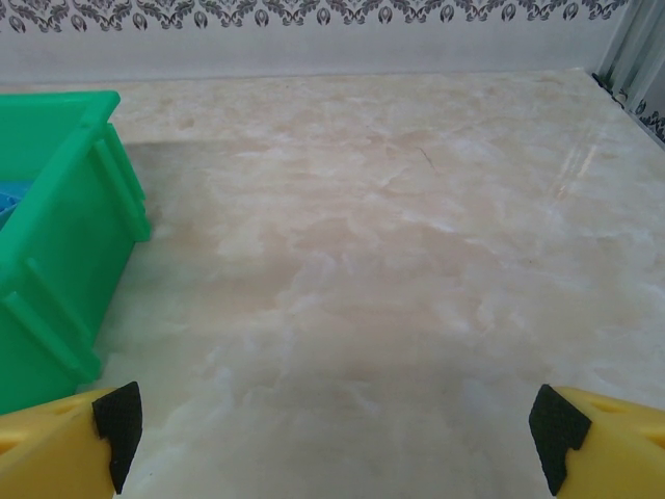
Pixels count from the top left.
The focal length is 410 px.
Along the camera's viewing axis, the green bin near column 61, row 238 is 16.7cm out.
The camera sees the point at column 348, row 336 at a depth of 20.2cm.
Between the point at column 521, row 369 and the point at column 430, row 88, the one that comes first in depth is the point at column 521, row 369.
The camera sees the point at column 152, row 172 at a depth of 29.7cm.
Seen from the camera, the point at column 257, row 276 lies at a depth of 22.9cm.
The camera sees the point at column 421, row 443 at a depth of 16.7cm.
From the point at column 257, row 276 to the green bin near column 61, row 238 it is 9.5cm.
